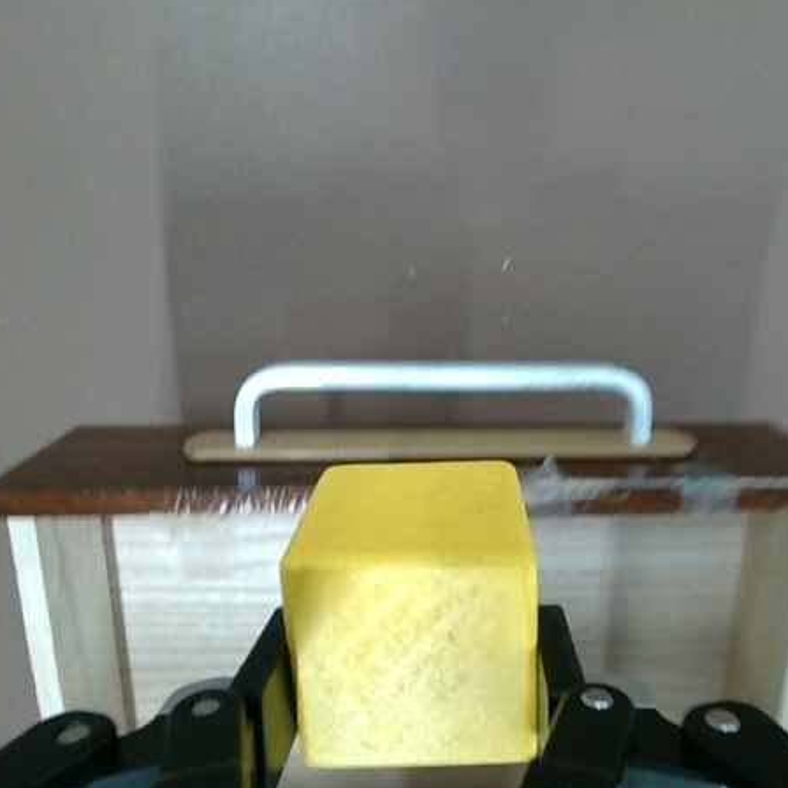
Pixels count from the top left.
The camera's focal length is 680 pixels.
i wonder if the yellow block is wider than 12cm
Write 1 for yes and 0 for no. 0
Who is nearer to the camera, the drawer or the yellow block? yellow block
